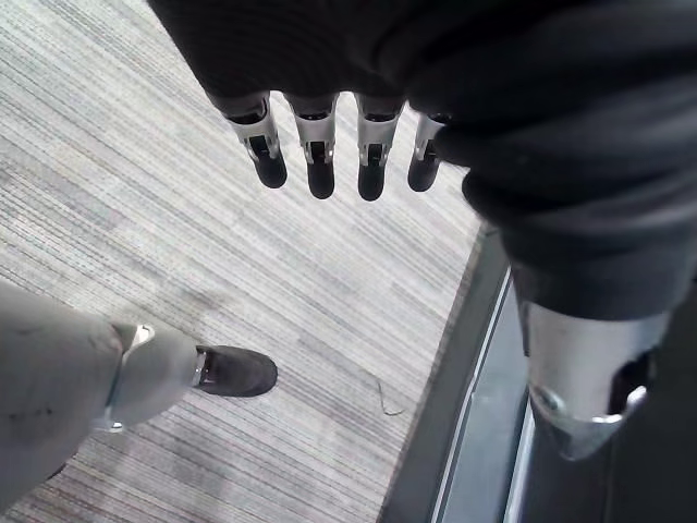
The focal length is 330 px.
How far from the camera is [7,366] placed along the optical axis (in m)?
0.135

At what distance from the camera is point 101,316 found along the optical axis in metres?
0.452

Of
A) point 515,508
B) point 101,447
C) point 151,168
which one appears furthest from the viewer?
point 151,168

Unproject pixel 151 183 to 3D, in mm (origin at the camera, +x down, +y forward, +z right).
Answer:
(-138, 526, -327)

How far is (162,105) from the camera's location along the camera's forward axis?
1.857 feet

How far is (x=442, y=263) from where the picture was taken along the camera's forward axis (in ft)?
2.356

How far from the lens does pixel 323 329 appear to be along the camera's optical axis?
57.8 cm

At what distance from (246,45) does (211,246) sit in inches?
20.19

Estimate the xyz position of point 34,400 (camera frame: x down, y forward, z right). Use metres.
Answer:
(0.059, 0.150, -0.148)

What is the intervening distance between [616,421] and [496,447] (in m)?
0.482

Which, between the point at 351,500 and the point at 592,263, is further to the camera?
the point at 351,500

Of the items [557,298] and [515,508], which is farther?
[515,508]

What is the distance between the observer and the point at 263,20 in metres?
0.064

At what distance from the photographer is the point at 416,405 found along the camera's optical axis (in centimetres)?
60.4

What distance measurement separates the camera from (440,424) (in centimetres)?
52.5

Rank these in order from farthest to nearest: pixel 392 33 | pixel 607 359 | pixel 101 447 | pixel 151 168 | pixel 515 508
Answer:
pixel 151 168
pixel 515 508
pixel 101 447
pixel 607 359
pixel 392 33

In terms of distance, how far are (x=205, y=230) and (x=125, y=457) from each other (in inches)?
13.10

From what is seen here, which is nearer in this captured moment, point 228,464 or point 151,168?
point 228,464

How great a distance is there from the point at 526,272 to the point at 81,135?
66.0cm

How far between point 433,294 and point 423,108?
64.2 cm

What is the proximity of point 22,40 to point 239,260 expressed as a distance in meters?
0.473

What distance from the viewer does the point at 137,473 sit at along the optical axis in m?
0.434

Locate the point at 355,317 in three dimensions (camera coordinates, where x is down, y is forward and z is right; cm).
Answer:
(8.6, 60.7, -0.5)
